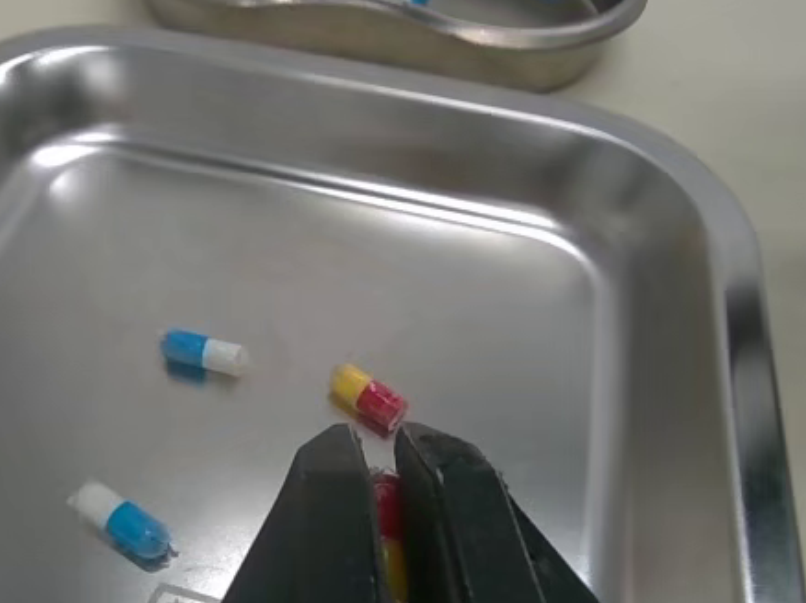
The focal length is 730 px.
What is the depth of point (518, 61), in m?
0.223
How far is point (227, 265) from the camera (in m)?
0.193
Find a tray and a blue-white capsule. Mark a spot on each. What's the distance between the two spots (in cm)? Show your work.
Tray: pixel (562, 28), depth ≈ 22.4 cm
Blue-white capsule: pixel (140, 535), depth ≈ 14.3 cm
Difference across the image ≈ 17.9 cm
Depth difference = 22.4 - 14.3 = 8.1 cm
Straight-line distance = √(difference across the image² + depth difference²) = √(17.9² + 8.1²) = 19.6 cm
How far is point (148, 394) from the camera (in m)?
0.169
